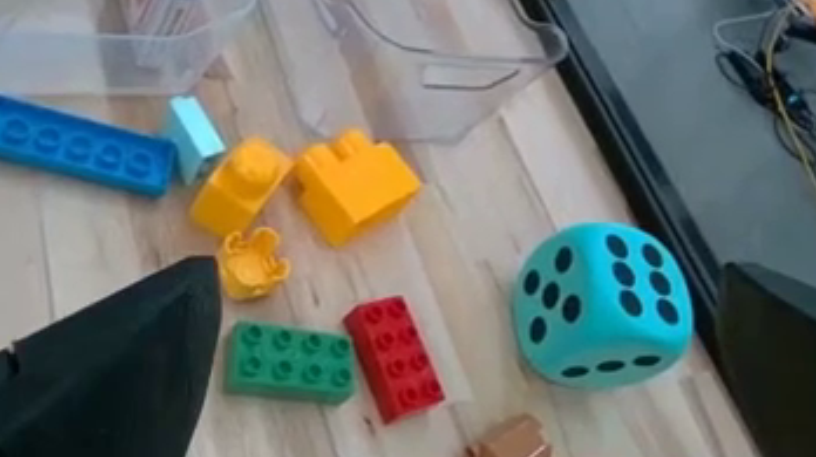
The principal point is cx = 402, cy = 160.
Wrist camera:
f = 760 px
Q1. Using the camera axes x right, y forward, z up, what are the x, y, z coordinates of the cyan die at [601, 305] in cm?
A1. (11.7, 44.0, -8.4)

